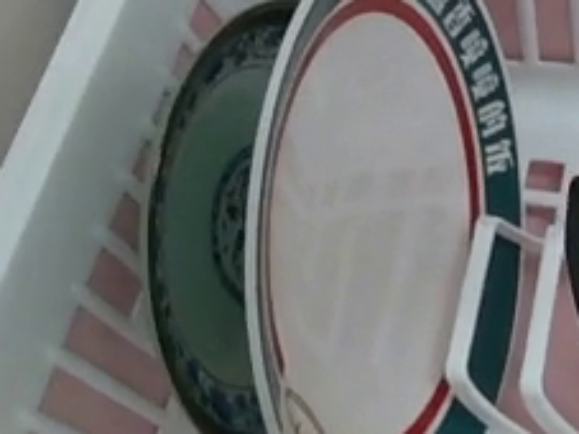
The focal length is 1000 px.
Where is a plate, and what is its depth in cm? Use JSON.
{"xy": [205, 146], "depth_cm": 30.3}
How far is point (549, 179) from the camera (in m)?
0.396
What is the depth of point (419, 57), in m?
0.310
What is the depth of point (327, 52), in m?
0.267
